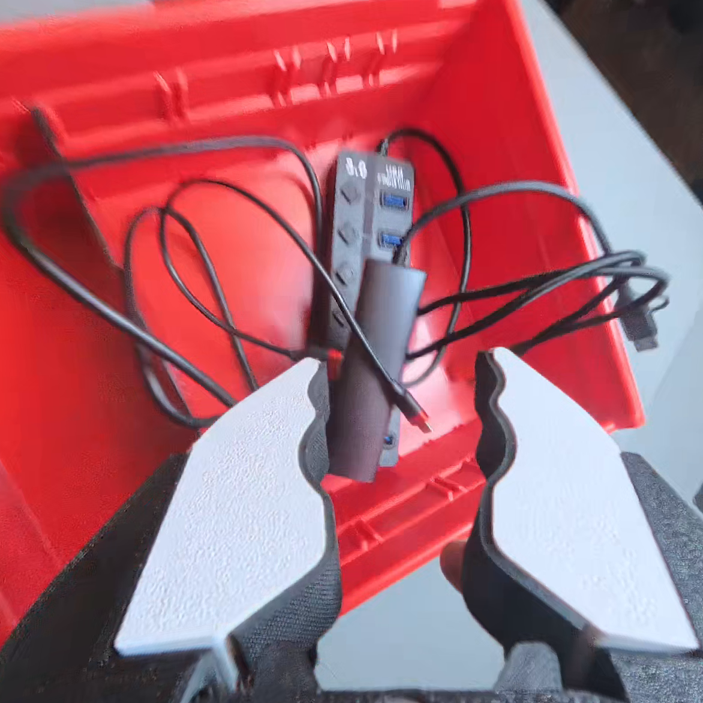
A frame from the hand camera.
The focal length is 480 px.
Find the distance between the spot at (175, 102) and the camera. 211 millimetres
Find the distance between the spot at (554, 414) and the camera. 97 millimetres
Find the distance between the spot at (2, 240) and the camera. 249 millimetres
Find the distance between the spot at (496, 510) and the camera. 76 millimetres
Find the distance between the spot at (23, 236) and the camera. 161 millimetres
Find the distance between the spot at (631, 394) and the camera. 217 millimetres
